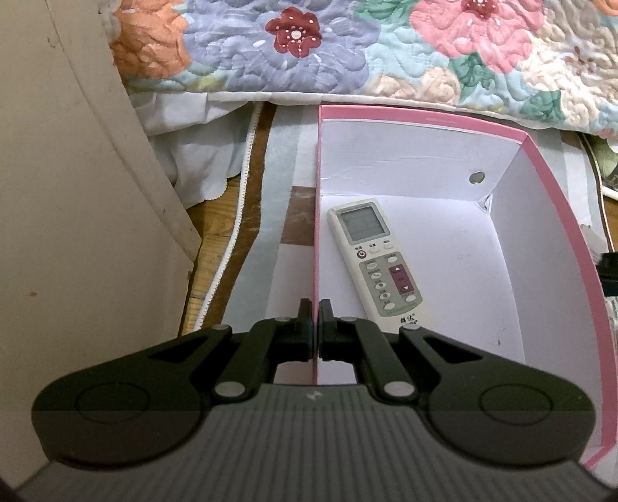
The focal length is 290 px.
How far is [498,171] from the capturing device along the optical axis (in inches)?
9.67

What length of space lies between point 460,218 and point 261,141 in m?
0.226

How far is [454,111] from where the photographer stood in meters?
0.262

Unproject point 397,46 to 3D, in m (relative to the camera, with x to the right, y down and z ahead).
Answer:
(0.079, -0.180, 0.216)

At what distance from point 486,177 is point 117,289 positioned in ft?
1.088

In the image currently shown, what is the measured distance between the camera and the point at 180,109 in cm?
20.0

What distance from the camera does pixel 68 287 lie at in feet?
0.340

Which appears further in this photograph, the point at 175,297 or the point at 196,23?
the point at 175,297

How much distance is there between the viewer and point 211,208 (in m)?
0.299

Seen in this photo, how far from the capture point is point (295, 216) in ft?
0.926

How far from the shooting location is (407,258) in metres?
0.243

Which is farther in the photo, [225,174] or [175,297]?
[225,174]

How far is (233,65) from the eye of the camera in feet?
0.606

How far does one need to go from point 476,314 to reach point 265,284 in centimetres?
19.4

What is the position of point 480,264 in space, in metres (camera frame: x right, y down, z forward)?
(0.167, 0.024, 0.252)

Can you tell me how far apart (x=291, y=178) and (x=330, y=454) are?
0.276 metres

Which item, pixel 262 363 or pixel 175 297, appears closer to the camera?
pixel 262 363
